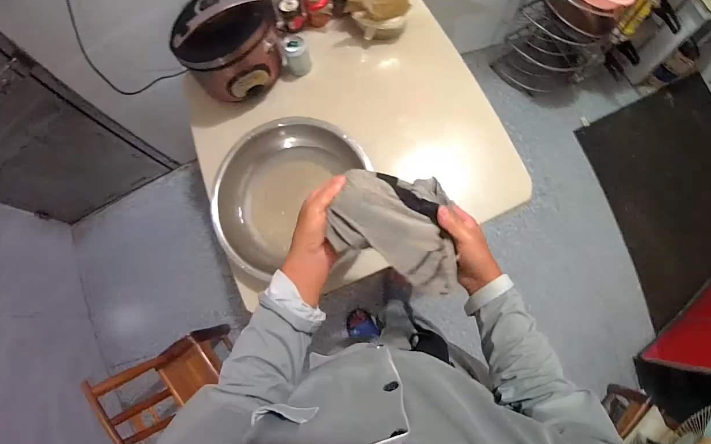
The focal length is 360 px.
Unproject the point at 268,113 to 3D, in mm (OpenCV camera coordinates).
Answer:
(-234, -287, 896)

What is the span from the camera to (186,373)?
43.46 inches

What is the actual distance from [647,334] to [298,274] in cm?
187.4

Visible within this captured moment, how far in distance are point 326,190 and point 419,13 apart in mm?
732

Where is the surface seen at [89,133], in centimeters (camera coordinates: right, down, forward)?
(-103.6, -30.7, 105.0)

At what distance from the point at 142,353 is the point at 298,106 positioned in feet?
4.695

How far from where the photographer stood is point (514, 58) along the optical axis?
152.9 centimetres

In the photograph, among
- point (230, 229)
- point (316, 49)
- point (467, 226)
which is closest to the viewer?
point (467, 226)

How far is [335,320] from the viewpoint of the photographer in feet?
4.655

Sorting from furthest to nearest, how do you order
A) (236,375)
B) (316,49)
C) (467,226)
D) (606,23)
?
(606,23) > (316,49) > (467,226) > (236,375)

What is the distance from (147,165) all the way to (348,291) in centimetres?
109.9

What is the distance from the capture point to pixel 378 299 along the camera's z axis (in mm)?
1436

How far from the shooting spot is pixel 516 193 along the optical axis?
0.895 m

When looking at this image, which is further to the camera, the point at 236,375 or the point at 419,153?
the point at 419,153

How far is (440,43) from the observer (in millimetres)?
889

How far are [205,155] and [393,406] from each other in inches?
32.35

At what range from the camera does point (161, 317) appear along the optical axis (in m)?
1.477

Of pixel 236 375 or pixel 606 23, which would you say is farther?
pixel 606 23

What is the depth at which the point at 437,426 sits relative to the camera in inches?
10.47

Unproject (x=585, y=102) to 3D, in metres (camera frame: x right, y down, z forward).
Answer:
(1.186, -0.594, 1.467)

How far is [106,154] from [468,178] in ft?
4.559

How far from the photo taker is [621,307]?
4.392ft
